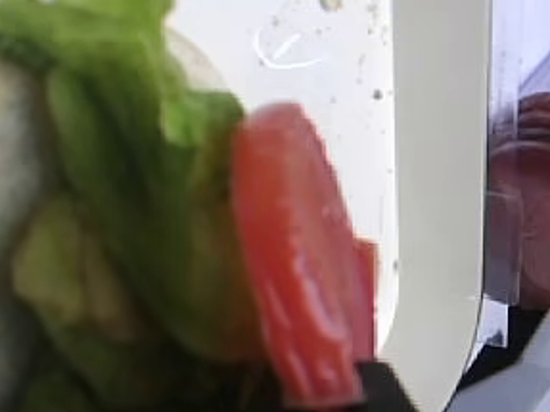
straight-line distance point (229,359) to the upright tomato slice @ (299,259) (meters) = 0.021
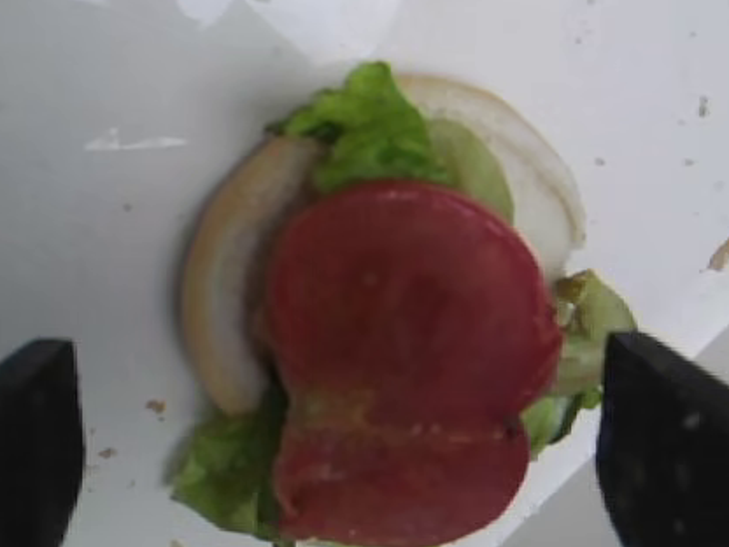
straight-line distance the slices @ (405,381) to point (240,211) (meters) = 0.043
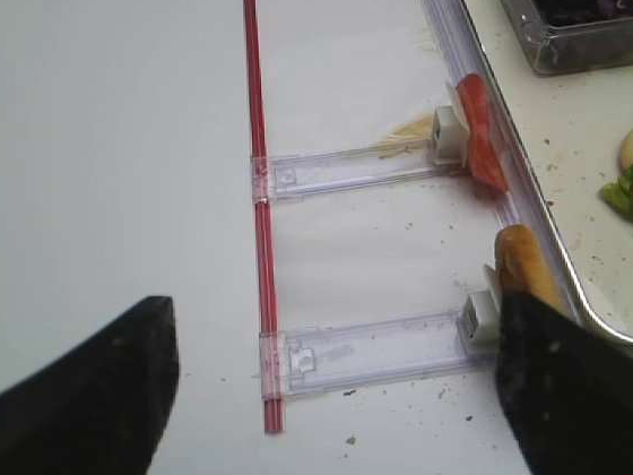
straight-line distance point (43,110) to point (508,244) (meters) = 0.390
